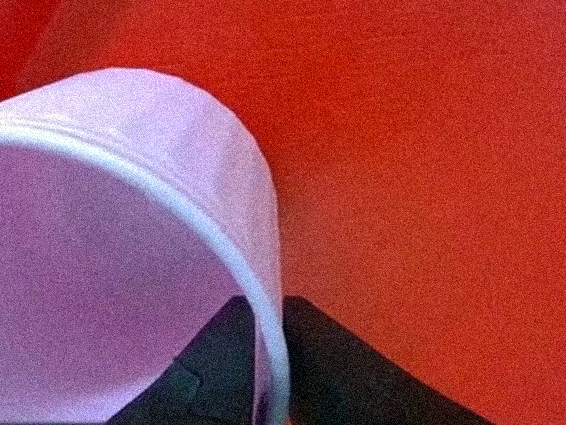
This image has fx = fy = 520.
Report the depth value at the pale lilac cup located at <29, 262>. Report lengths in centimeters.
roughly 14.5 cm
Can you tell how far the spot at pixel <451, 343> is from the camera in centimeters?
roughly 19.3 cm
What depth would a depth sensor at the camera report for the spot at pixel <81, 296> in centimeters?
roughly 15.6 cm
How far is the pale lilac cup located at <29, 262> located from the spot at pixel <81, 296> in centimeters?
roughly 1.9 cm
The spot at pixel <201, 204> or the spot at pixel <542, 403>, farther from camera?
the spot at pixel <542, 403>
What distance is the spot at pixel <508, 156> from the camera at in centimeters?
roughly 16.7 cm
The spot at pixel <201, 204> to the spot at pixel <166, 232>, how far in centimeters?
roughly 9.0 cm
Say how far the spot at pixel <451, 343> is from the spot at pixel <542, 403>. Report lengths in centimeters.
roughly 4.5 cm
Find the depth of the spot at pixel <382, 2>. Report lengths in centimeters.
roughly 15.0 cm
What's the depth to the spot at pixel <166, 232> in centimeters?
roughly 16.7 cm
